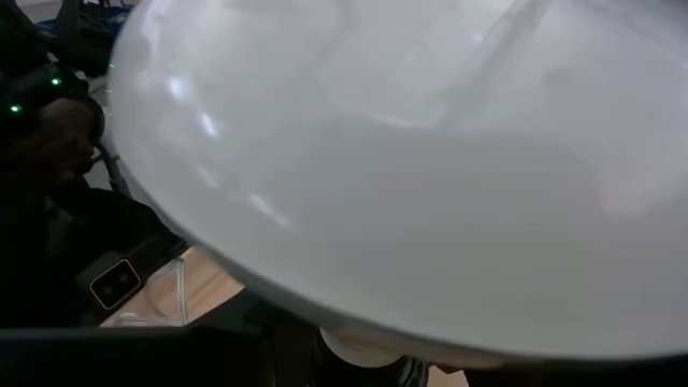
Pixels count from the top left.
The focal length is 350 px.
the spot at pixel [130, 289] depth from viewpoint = 0.39 meters
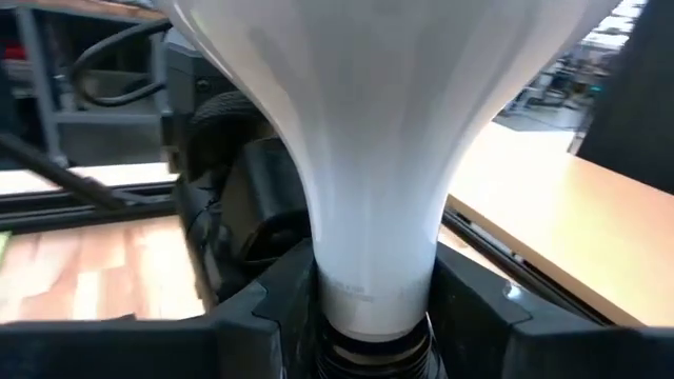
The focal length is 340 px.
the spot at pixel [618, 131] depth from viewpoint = 1.07 meters
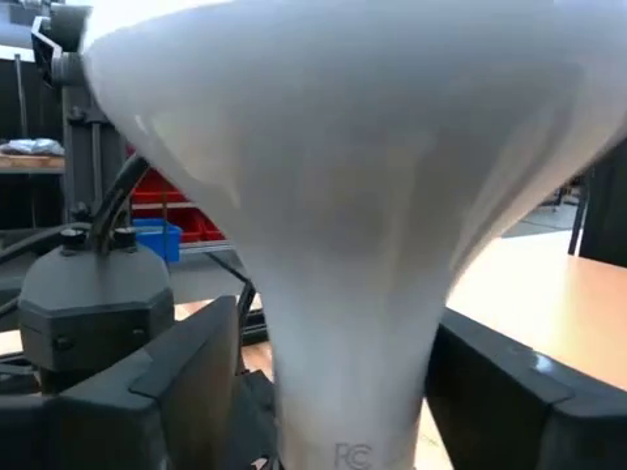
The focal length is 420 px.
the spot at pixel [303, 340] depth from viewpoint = 0.08 meters
